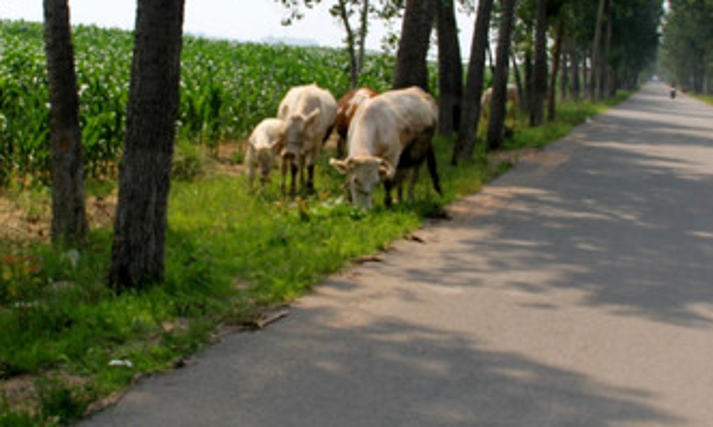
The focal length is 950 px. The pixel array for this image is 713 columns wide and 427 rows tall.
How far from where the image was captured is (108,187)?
13.2 meters

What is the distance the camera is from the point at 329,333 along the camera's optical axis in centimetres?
704

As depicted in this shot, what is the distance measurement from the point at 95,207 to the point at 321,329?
576 cm

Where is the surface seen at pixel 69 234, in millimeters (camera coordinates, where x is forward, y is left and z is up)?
(9415, 2750, -208)

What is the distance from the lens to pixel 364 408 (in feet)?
17.8

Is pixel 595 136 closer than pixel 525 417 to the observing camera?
No

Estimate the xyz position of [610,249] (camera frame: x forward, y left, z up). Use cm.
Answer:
(1048, -285, -41)

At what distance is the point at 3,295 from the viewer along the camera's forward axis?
7.68 metres

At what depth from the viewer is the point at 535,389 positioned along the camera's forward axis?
5.78 metres

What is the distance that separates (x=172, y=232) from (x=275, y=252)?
1417 mm

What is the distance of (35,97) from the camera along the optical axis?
43.4 feet

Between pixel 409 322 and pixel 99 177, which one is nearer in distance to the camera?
pixel 409 322

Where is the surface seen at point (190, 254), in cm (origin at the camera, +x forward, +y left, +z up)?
(927, 158, -39)

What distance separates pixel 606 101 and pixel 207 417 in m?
62.7

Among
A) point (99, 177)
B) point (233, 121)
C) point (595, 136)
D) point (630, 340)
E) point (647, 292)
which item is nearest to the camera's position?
point (630, 340)

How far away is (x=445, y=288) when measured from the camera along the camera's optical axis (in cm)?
857

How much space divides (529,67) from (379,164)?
24.0 metres

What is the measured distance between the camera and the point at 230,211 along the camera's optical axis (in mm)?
12107

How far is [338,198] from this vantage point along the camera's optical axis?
13198 mm

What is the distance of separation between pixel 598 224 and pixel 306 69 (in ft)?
59.1

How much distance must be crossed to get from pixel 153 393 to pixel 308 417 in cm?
99

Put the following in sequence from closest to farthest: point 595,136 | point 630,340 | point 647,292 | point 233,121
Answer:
point 630,340 < point 647,292 < point 233,121 < point 595,136

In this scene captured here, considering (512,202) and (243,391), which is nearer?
(243,391)
